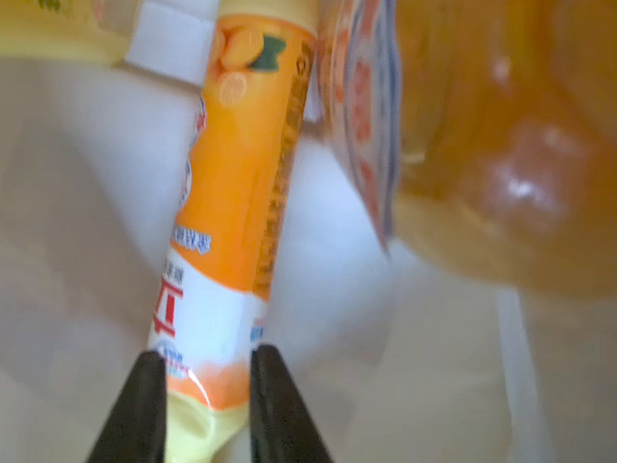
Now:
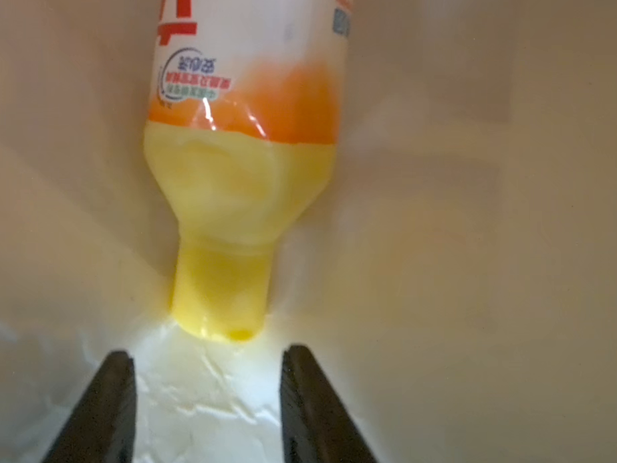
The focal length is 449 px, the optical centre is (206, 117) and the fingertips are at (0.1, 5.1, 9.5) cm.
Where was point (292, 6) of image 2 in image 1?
[226, 333]
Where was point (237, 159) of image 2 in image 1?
[192, 411]
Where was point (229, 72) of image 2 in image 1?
[190, 364]
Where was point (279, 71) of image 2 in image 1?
[217, 368]
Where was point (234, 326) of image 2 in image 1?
out of view
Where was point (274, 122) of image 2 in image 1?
[213, 396]
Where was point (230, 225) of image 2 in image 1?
[186, 449]
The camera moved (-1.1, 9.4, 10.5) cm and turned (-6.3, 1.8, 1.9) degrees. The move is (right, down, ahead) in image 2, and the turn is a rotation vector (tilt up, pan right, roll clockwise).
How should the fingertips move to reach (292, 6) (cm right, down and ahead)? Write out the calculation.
Match in image 1: (226, 333)
Lens distortion: small, but non-square pixels can throw off triangulation
Depth by eye: about 10.4 cm
Right of the camera: about 2.0 cm
Down from the camera: about -2.4 cm
From the fingertips = (right, down, depth) - fingertips = (2.0, -2.4, 10.4) - (0.1, 5.1, 9.5) = (1.9, -7.5, 0.9) cm
Would the fingertips close on that exact spot? no
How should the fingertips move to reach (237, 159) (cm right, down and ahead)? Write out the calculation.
Match in image 1: (192, 411)
Lens distortion: small, but non-square pixels can throw off triangulation
Depth by eye: about 10.6 cm
Right of the camera = (x - centre x) * depth / focal length = (237 - 206) * 10.6 / 449 = 0.7 cm
Down from the camera = (y - centre y) * depth / focal length = (159 - 117) * 10.6 / 449 = 1.0 cm
From the fingertips = (right, down, depth) - fingertips = (0.7, 1.0, 10.6) - (0.1, 5.1, 9.5) = (0.6, -4.1, 1.1) cm
Would the fingertips close on that exact spot? no
